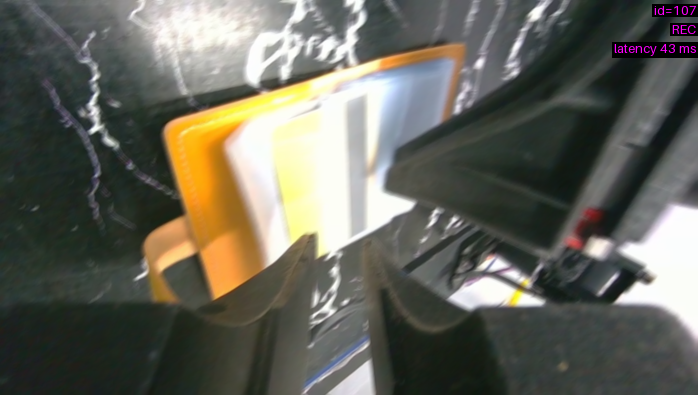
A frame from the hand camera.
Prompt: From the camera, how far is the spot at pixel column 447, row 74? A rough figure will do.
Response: ~186 millimetres

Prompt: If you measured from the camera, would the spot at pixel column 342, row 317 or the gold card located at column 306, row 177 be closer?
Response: The gold card located at column 306, row 177

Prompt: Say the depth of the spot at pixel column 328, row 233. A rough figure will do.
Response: ~191 millimetres

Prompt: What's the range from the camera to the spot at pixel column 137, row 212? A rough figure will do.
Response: ~130 millimetres

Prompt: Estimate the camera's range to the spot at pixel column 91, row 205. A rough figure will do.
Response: ~118 millimetres

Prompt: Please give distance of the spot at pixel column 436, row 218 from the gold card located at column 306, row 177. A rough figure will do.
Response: ~182 millimetres

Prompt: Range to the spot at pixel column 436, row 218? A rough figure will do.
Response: ~312 millimetres

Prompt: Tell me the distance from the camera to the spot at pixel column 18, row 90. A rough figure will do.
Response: ~91 millimetres

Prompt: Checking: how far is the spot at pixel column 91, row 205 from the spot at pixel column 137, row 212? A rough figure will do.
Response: ~15 millimetres

